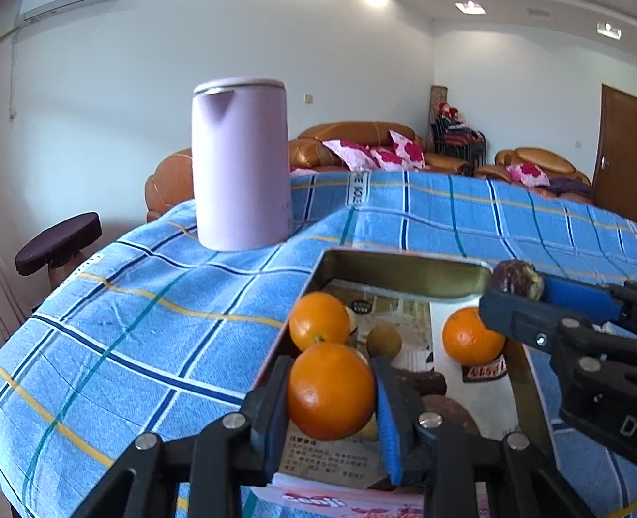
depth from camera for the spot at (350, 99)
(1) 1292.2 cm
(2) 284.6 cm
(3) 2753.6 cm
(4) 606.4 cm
2
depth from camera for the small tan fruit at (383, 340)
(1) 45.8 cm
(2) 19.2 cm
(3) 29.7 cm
2
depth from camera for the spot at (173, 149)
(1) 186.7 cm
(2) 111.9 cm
1
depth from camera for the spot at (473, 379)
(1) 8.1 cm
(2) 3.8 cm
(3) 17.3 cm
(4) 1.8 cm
3
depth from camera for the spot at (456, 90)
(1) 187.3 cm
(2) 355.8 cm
2
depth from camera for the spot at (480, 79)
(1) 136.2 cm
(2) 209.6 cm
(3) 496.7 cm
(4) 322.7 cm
4
